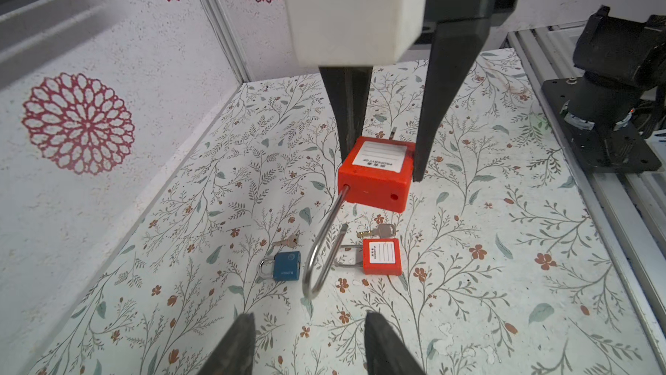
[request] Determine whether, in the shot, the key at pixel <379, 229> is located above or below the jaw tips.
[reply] Above.
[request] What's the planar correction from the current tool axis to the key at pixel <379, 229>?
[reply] 10.3 cm right and 12.6 cm down.
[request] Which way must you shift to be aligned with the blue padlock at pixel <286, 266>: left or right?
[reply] Left.
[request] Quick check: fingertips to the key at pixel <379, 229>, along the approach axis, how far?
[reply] 22.7 cm.
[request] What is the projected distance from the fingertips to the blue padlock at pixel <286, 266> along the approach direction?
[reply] 19.7 cm.
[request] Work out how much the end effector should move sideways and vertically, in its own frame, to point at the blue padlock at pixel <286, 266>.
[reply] 2.8 cm left and 16.1 cm down.
